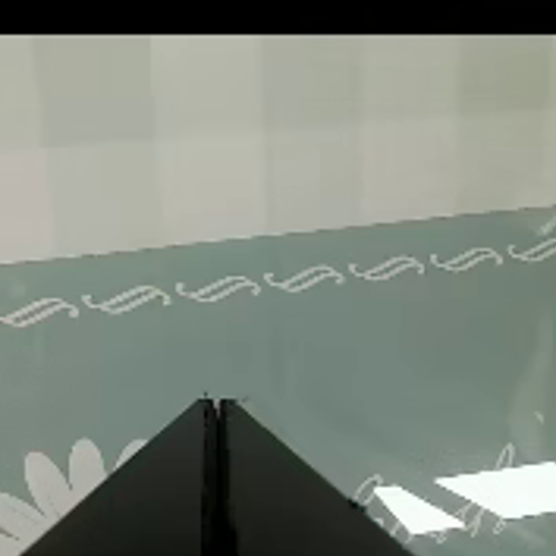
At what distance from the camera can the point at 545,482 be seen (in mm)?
359

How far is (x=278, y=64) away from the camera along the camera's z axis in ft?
0.919

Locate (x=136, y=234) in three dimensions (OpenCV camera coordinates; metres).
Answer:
(-0.053, -0.016, 0.279)

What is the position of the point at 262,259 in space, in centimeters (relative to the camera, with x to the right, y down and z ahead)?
(-0.6, -0.7, 29.6)

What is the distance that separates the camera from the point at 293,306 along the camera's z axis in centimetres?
30.4

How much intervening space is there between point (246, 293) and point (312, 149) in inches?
2.41

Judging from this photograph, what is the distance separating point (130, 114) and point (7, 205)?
54mm

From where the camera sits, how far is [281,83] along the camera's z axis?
0.282m

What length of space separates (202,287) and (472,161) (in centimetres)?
12.1

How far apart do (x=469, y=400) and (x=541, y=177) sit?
100 millimetres

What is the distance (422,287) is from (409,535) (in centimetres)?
11.6

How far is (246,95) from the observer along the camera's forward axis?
27.9cm

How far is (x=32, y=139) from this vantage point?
0.854 feet

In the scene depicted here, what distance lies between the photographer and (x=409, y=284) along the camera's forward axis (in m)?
0.318

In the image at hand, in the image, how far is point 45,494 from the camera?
0.290 m

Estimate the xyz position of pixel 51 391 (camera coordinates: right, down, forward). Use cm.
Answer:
(-8.7, 4.3, 28.3)

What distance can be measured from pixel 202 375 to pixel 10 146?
113 millimetres

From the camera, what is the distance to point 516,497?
14.04 inches
